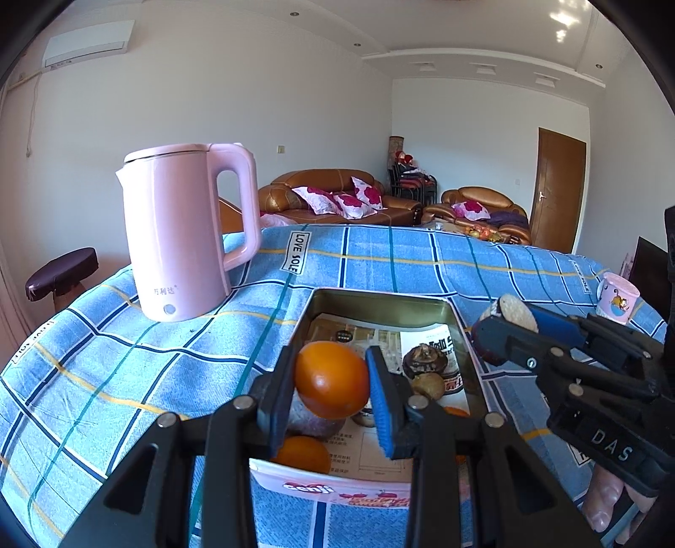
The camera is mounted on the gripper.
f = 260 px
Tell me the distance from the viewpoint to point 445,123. 3.33 m
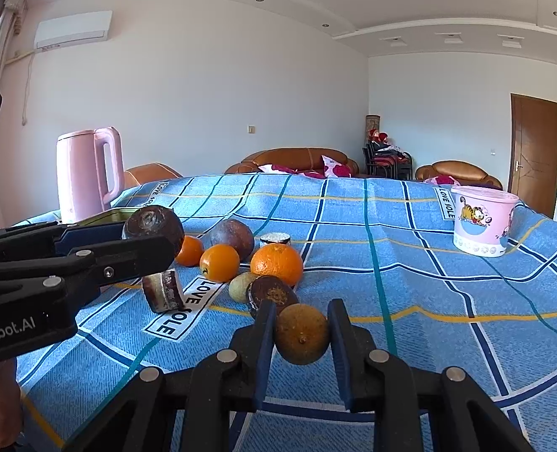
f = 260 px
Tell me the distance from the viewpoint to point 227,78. 2.52 m
